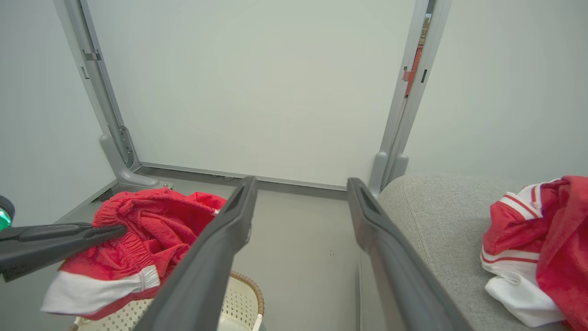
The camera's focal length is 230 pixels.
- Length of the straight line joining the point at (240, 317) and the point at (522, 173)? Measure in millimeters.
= 924
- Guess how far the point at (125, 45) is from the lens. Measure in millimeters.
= 695
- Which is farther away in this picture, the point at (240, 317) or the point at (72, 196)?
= point at (72, 196)
